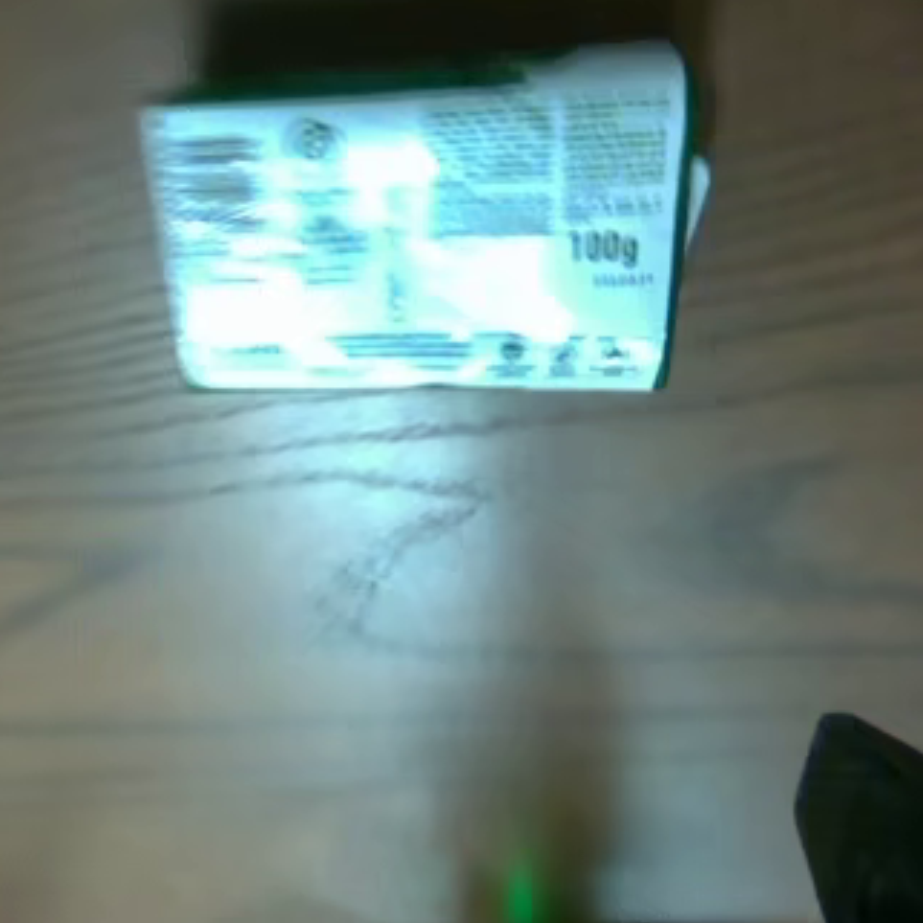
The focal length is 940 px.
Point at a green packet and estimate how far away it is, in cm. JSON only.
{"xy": [426, 228], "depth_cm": 15.4}
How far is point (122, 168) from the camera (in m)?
0.185
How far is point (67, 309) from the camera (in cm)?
20.2
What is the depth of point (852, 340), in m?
0.183
